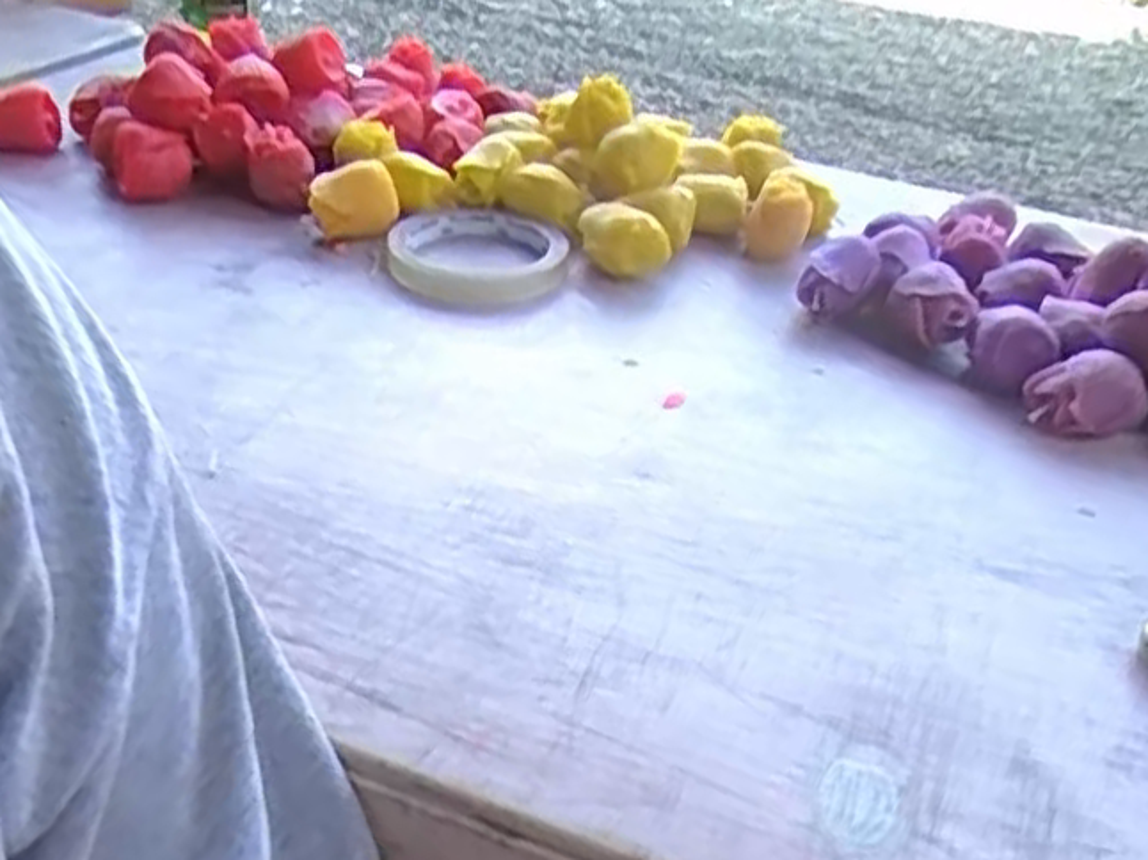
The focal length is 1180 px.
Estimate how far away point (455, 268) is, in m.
0.606
